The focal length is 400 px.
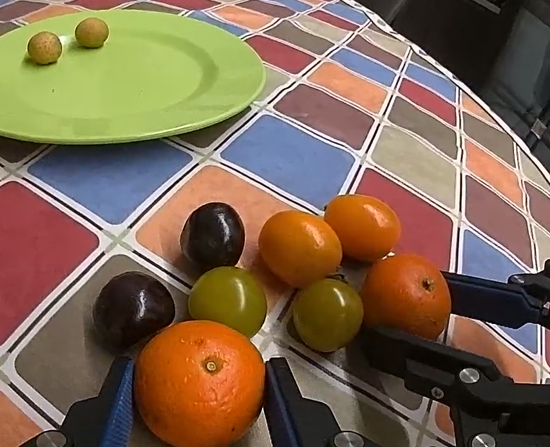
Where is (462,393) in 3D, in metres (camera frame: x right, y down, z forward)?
(0.061, 0.050, 0.106)

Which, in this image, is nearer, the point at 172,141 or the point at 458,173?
the point at 172,141

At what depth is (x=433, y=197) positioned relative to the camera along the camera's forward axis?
25.9 cm

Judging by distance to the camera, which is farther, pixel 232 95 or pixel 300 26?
pixel 300 26

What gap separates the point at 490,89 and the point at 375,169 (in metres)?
1.395

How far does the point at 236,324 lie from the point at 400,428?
0.082 metres

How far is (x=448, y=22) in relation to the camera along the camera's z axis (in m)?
2.015

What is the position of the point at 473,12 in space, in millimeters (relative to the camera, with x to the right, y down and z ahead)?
(1294, -1321, 2003)

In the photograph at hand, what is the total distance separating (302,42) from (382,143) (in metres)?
0.186

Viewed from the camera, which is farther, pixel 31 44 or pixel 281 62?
pixel 281 62

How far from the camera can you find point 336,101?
31.6 cm

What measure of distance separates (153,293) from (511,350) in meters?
0.192

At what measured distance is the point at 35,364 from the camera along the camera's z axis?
11.7 centimetres

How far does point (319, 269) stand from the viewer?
15.9 centimetres

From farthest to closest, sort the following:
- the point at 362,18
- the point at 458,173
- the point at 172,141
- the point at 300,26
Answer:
the point at 362,18 > the point at 300,26 > the point at 458,173 > the point at 172,141

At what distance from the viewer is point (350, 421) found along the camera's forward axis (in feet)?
0.450

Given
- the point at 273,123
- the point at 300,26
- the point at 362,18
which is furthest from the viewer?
the point at 362,18

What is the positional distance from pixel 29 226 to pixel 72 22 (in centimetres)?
23.6

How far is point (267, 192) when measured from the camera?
21.2 cm

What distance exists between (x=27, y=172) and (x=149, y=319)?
0.118 metres

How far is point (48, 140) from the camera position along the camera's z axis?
6.70 inches

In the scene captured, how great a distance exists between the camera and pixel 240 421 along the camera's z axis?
100 mm

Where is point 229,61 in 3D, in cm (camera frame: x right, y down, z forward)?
(-3.0, -12.4, 28.4)
